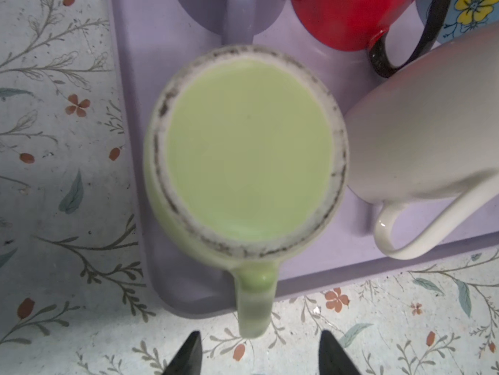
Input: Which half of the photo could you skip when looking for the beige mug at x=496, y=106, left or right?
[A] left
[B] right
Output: A
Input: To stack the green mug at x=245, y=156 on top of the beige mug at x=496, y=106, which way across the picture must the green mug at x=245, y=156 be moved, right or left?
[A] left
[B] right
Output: B
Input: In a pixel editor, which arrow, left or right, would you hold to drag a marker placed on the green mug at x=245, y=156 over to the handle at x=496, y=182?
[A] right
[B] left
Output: A
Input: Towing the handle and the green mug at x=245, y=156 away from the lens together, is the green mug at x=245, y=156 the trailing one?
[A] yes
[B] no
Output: A
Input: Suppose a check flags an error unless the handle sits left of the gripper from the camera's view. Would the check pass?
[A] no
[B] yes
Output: A
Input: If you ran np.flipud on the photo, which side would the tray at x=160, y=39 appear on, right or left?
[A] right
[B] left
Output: B
